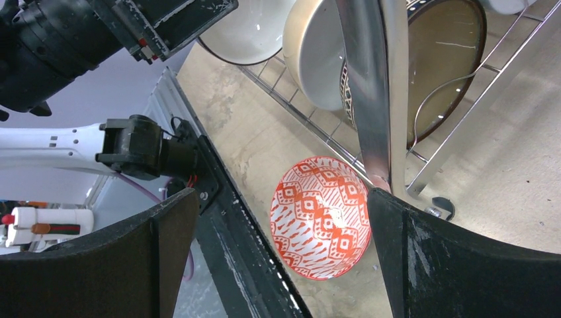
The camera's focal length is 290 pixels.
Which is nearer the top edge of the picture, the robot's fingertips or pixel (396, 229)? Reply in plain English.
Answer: The robot's fingertips are closer to the top edge than pixel (396, 229).
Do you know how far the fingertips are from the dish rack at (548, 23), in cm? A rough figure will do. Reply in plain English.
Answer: From the fingertips, the distance to the dish rack comes to 26 cm.
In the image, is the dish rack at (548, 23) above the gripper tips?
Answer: Yes.
